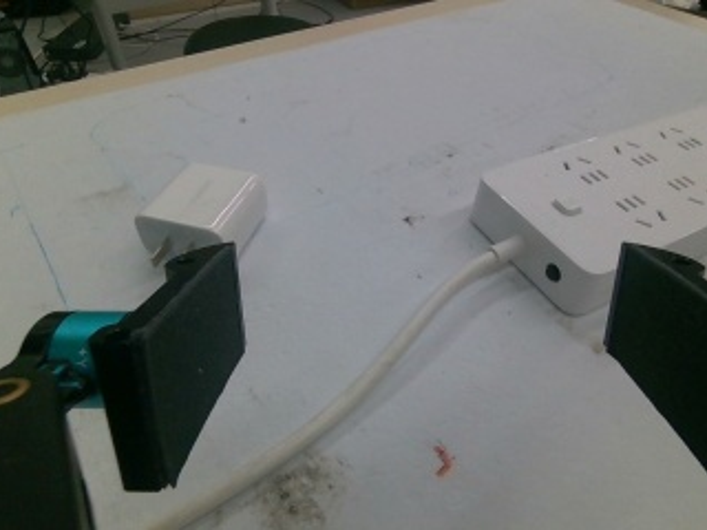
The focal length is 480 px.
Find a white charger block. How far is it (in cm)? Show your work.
Position in the image: (204, 213)
Edge pixels: (134, 220), (265, 199)
Apparent size = √((265 - 134)² + (220 - 199)²) = 133 px
True size ≈ 6.4 cm
Depth = focal length × true size / apparent size = 480 × 6.4 / 133 = 23.1 cm
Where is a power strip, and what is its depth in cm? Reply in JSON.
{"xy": [677, 182], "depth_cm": 26.4}
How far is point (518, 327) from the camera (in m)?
0.22
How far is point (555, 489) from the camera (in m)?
0.17
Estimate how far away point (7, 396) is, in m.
0.06
